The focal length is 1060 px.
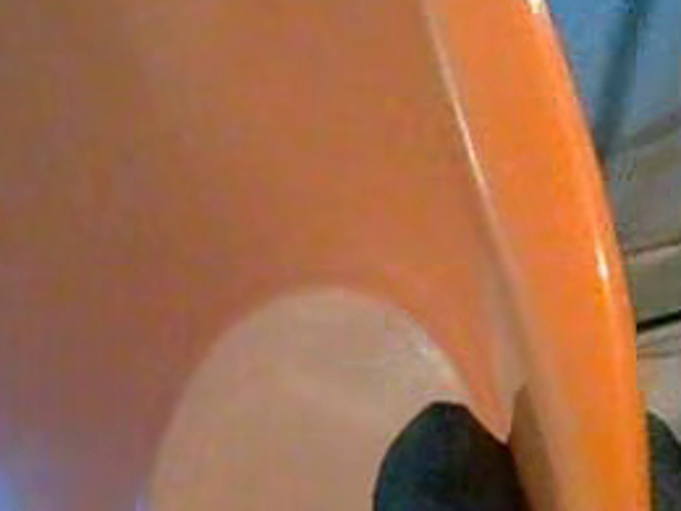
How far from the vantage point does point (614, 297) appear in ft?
0.222

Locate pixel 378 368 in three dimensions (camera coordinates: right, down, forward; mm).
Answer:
(5, 16, 147)

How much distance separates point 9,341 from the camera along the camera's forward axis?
215 mm

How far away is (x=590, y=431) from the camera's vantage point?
6.5 cm

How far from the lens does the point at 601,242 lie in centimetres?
6.9

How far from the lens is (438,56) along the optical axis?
0.080 meters

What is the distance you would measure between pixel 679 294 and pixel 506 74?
1.466ft

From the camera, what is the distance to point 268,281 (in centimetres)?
17.2

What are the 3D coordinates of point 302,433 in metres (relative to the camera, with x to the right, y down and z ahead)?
(-0.006, 0.027, 0.159)

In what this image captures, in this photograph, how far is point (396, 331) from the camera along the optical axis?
0.478ft

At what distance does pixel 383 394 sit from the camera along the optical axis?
144 mm

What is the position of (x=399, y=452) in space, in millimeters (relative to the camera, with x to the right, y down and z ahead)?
(5, 15, 80)

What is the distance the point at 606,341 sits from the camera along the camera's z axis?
0.067 metres
